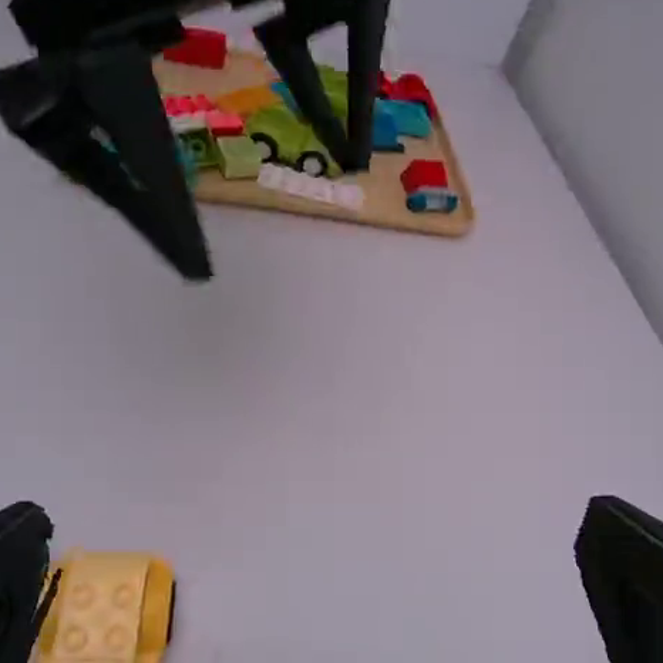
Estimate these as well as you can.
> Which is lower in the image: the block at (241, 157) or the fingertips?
the fingertips
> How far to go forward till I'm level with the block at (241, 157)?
42.6 cm
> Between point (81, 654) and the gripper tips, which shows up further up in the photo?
the gripper tips
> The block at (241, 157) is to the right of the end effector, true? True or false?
false
